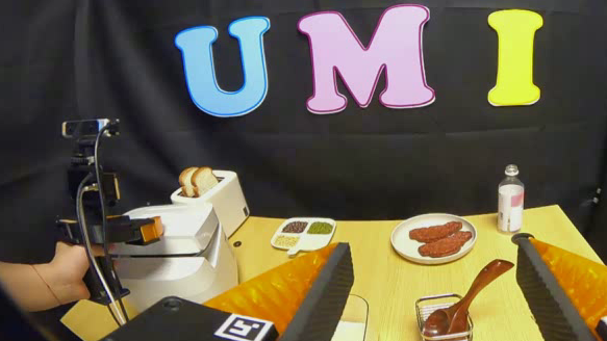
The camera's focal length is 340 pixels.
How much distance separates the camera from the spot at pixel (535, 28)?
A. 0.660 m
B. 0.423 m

A.

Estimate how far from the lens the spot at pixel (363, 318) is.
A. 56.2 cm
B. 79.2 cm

A.

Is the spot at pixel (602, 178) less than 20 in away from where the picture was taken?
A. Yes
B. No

B.

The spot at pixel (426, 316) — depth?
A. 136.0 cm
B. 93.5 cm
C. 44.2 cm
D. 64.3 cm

C.

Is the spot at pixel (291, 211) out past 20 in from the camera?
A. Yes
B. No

A.

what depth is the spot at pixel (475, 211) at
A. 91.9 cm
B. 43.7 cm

A.

